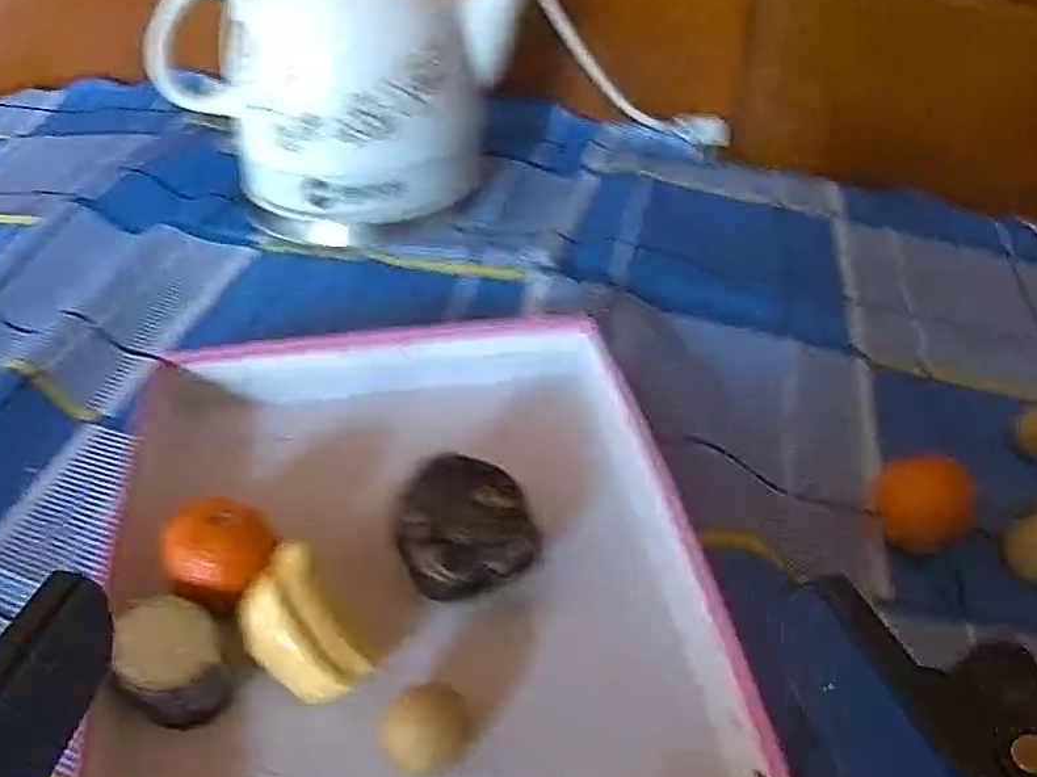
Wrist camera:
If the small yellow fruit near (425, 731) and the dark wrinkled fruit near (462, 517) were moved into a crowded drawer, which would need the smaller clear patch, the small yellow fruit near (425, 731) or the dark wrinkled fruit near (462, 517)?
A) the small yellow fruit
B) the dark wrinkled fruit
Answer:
A)
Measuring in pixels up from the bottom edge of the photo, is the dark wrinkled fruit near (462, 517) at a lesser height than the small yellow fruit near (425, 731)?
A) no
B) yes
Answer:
A)
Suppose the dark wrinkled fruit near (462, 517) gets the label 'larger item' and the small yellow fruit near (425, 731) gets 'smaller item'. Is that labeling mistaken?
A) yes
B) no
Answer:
B)
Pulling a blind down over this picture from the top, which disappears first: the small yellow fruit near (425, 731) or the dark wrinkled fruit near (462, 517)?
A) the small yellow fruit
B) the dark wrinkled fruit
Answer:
B)
